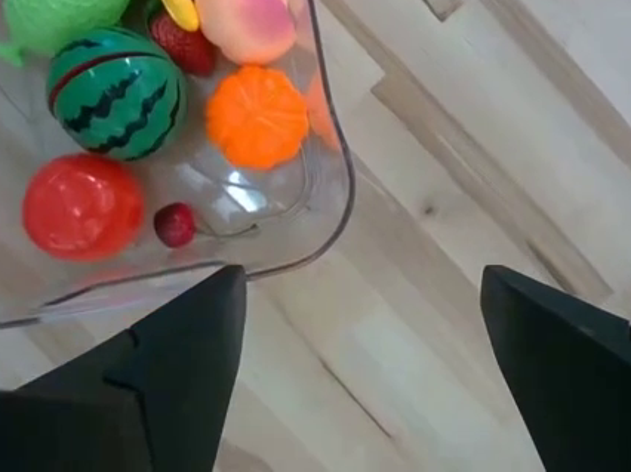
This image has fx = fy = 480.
Which edge of the image, left or right, is the striped melon ball closer to than the gripper is?
left
Is the small cherry at x=174, y=221 in the direction the gripper goes when it moves left in the camera image?
yes
If you crop this photo from the top edge downward, is the striped melon ball the last of the two to be cut away, compared with the small cherry at x=174, y=221?
no
Of two statements, 'the small cherry at x=174, y=221 is left of the centre' and 'the small cherry at x=174, y=221 is right of the centre', which is false, the second or the first?
the second
